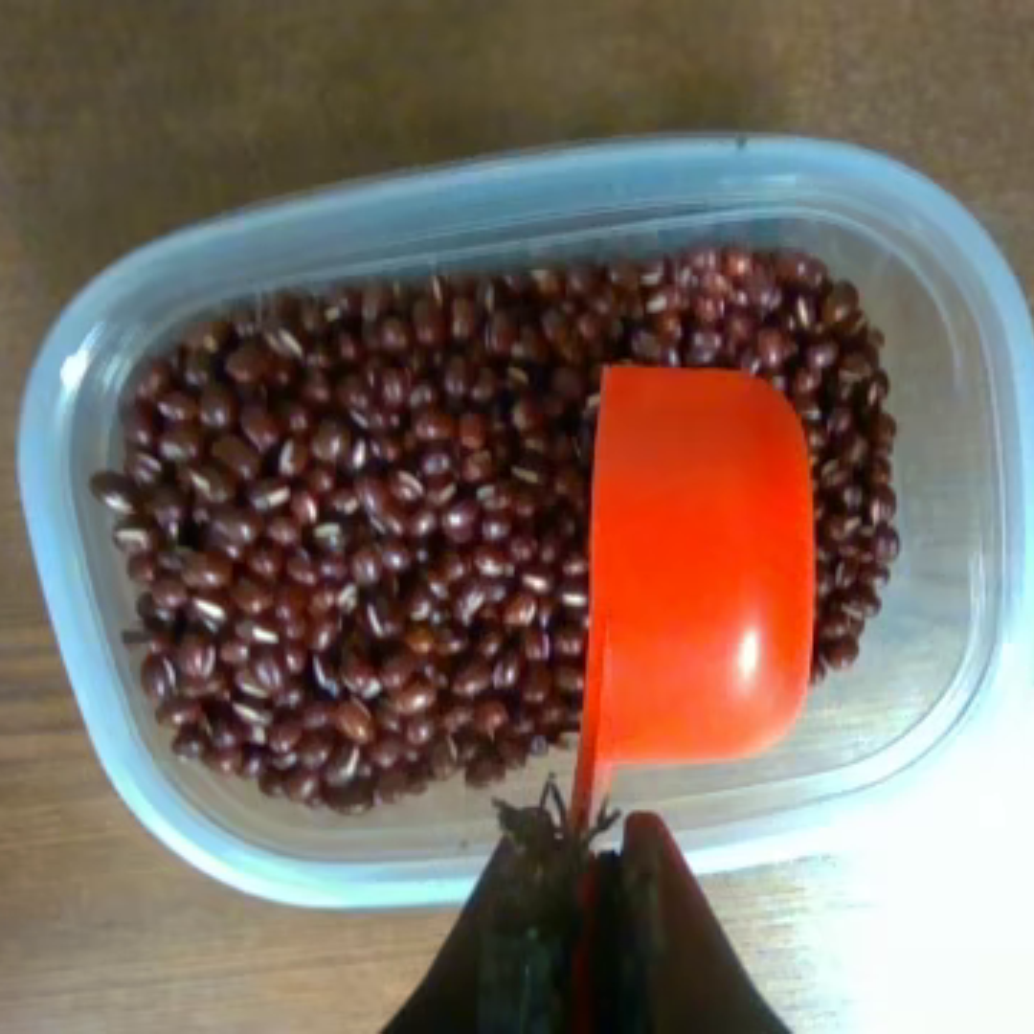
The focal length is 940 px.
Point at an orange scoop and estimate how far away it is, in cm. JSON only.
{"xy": [705, 521], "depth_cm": 12.6}
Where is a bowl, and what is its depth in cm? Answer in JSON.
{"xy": [621, 199], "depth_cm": 14.1}
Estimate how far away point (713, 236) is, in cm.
16.5
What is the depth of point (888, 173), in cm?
13.6
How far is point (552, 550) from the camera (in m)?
0.170
